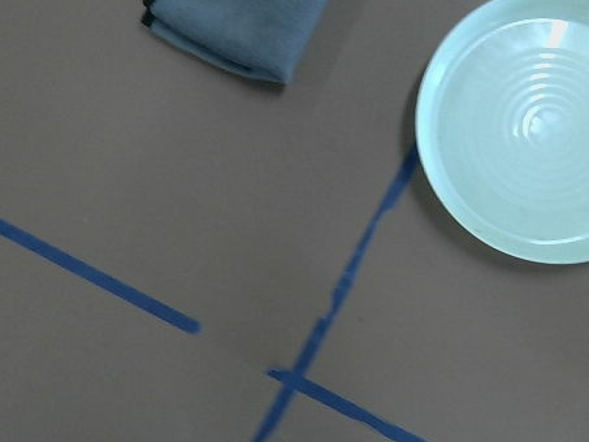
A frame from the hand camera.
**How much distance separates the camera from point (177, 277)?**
Estimated at 412 millimetres.

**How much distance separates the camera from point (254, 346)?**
Estimated at 405 millimetres.

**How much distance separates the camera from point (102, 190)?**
Estimated at 420 millimetres.

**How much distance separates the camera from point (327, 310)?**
Estimated at 404 millimetres.

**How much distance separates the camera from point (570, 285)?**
Estimated at 394 millimetres.

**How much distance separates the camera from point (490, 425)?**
Estimated at 391 millimetres.

